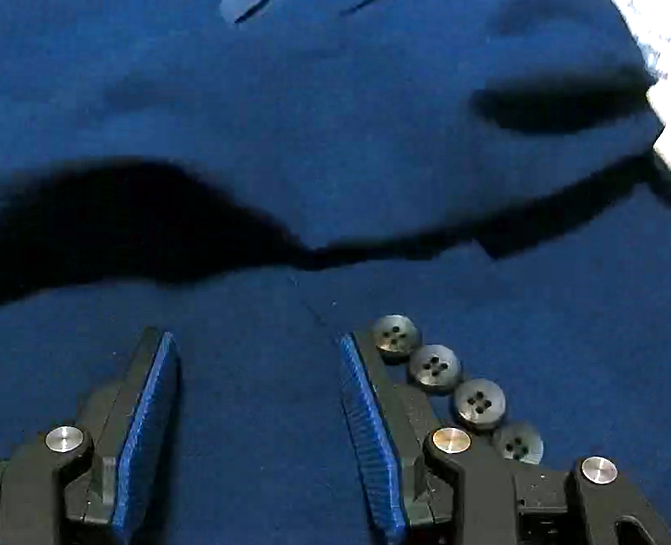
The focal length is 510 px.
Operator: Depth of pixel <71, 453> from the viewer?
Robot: 0.082 metres
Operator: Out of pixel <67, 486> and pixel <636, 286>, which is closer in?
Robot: pixel <67, 486>
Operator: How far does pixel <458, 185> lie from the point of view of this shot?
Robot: 0.173 metres
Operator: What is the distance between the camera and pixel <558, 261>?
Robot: 0.175 metres
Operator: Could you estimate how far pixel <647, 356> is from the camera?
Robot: 0.152 metres
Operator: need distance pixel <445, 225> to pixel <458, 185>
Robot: 0.016 metres
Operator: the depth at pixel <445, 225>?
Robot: 0.169 metres
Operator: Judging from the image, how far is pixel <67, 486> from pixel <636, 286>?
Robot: 0.191 metres
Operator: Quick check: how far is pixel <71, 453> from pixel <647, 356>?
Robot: 0.172 metres
